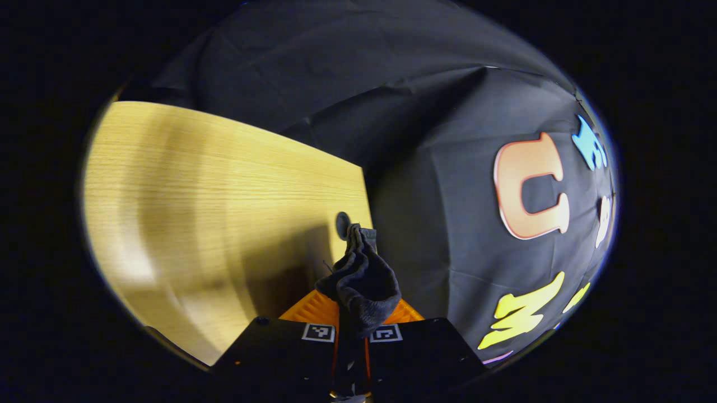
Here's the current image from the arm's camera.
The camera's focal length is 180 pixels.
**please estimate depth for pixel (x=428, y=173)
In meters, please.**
0.402

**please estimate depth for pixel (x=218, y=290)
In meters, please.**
0.098

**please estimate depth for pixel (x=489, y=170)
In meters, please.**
0.345

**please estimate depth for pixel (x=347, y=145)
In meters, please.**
0.511

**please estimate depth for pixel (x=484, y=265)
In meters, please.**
0.340

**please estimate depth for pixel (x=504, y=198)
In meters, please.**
0.330

